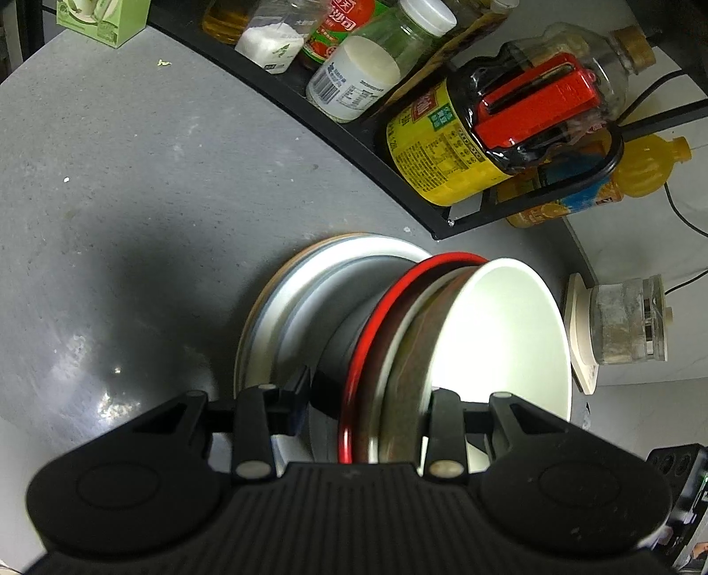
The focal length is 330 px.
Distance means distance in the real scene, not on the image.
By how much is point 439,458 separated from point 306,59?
298mm

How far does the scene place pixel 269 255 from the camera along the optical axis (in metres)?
0.213

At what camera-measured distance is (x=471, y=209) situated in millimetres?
356

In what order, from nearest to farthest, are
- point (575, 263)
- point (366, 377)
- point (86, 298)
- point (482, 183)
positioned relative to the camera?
point (366, 377), point (86, 298), point (482, 183), point (575, 263)

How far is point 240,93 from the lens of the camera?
21.3 cm

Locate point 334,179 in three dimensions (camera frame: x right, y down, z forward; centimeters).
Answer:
(-1.3, -9.1, 25.2)

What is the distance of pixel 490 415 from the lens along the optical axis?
0.090 meters

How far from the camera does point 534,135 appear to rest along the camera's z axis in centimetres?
19.5

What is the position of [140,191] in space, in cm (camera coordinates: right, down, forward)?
(-13.1, -6.4, 16.7)

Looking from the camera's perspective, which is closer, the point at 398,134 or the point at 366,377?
the point at 366,377

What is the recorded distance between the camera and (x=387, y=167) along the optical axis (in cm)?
25.4

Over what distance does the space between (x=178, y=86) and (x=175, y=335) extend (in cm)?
18.0

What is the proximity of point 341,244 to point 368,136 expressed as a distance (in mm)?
131

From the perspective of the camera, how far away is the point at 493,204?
0.872 ft

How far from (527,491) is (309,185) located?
0.233 metres

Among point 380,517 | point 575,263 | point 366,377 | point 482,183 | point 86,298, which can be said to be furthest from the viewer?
point 575,263

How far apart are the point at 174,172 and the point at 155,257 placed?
0.058 m

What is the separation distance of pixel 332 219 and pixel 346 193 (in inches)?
1.13

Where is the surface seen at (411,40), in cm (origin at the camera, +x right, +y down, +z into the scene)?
(4.1, -17.3, 17.3)

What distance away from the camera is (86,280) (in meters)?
0.144

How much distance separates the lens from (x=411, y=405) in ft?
0.328

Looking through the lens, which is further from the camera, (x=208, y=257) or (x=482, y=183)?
(x=482, y=183)
